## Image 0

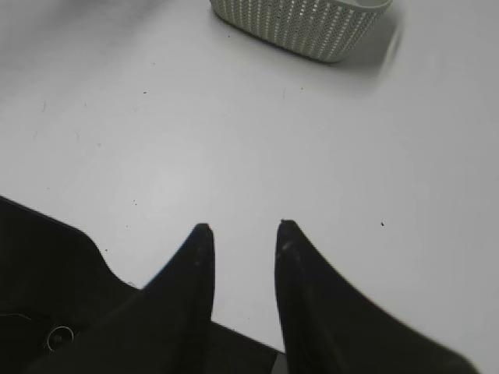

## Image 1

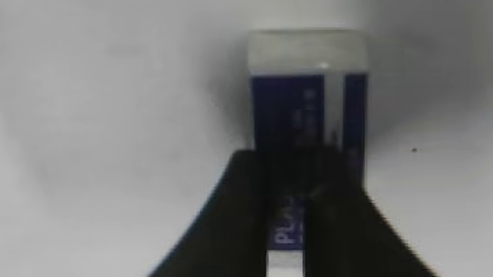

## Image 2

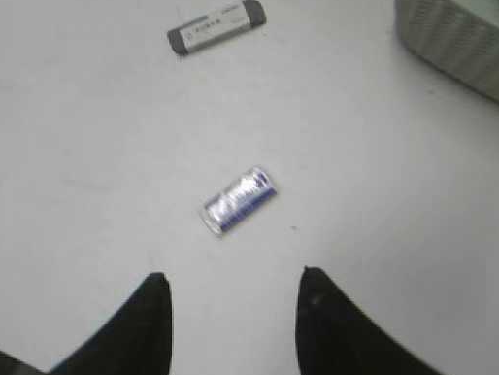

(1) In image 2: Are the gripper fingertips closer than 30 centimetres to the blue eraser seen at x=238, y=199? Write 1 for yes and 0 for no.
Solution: 1
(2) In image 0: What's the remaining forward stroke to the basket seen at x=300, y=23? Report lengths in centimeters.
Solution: 30.9
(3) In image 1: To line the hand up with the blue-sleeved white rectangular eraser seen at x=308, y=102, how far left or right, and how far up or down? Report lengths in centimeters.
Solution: 0.3 right; 2.1 up
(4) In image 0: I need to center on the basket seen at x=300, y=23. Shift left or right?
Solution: right
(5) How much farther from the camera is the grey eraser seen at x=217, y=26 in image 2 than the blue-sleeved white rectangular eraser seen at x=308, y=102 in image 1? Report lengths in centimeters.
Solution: 19.8
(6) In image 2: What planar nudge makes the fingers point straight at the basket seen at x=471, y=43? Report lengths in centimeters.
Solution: 11.7 right; 5.0 up
